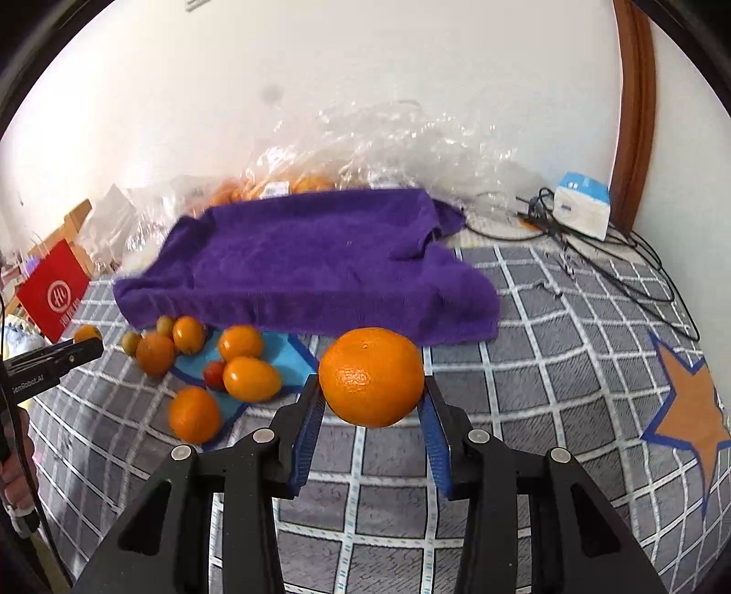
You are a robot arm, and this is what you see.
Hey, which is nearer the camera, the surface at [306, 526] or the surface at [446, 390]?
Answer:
surface at [306, 526]
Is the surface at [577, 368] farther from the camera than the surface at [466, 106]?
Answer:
no
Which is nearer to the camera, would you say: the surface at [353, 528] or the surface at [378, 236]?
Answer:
surface at [353, 528]
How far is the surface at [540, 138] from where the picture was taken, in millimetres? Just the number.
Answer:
360
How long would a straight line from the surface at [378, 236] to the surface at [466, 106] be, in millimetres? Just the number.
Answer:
300
